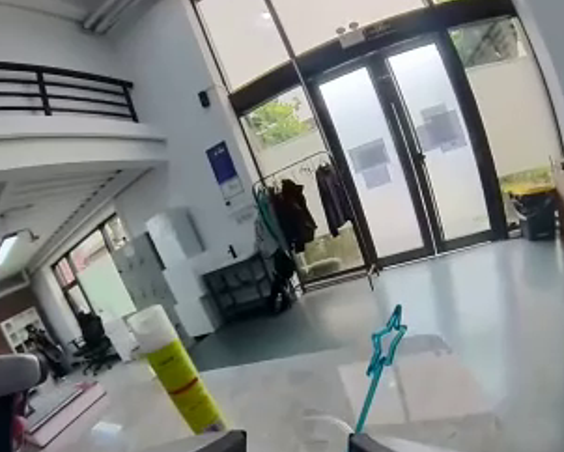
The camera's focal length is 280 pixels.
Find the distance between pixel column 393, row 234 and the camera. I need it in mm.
around 3175 mm
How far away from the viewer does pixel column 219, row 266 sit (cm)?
around 350.6 cm
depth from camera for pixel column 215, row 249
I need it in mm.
around 3663 mm
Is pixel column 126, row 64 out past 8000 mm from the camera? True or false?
false
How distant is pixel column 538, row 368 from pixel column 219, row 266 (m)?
around 3.288 m
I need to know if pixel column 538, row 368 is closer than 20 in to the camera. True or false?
false
